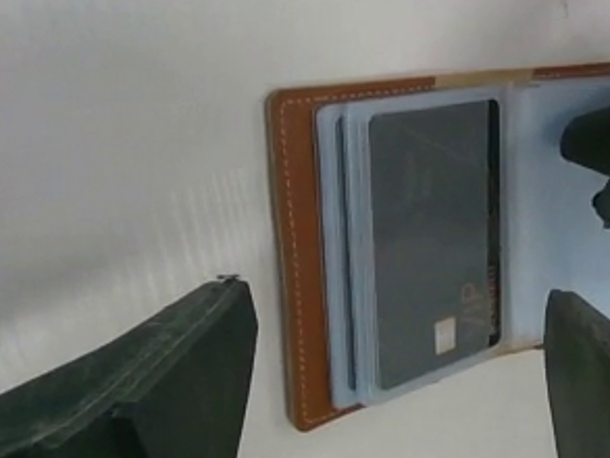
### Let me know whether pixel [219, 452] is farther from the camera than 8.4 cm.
yes

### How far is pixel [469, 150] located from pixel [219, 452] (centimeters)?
Estimated: 15.4 cm.

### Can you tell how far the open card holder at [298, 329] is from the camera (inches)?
Close to 9.5 in.

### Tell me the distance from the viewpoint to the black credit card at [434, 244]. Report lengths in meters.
0.255 m from the camera.

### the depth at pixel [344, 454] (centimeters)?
26.7 cm, roughly.

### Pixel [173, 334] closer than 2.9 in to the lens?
no

